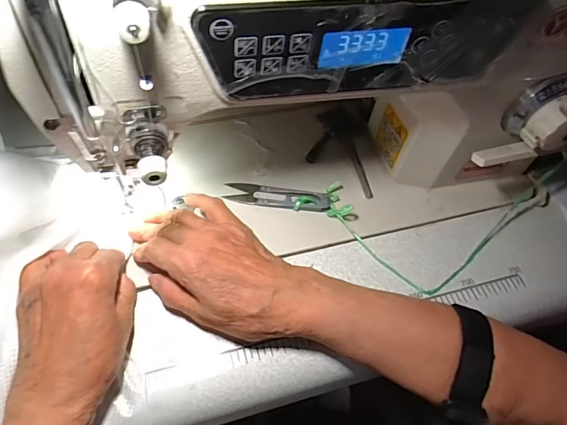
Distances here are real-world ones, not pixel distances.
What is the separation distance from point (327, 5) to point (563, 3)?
160 mm

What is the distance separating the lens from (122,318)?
28.8 centimetres

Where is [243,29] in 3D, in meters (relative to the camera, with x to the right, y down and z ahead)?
(-0.021, -0.097, 0.217)

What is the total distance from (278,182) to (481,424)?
9.81 inches

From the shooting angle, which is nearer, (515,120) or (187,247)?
(187,247)

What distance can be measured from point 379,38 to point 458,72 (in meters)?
0.069

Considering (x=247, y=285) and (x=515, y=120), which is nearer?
(x=247, y=285)

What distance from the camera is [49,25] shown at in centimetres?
16.9

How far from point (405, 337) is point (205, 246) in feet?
0.502

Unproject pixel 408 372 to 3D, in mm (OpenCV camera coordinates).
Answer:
(86, 111, 296)

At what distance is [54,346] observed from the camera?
0.825 ft

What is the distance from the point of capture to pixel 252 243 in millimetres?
327

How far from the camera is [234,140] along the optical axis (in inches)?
17.08

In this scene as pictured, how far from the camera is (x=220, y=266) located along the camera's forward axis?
29.9cm

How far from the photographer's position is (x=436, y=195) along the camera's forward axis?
41.5cm

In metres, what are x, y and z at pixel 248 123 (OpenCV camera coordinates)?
(-0.038, -0.097, 0.447)

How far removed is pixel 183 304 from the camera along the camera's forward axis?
309 mm

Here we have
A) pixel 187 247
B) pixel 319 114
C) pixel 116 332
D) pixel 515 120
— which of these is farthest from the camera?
pixel 319 114

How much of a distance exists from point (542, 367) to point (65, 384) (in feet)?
0.984

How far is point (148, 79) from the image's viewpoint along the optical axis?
23.0cm

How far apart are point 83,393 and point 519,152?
365 millimetres

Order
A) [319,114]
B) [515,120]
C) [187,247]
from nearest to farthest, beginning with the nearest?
[187,247], [515,120], [319,114]

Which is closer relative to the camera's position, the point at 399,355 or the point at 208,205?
the point at 399,355
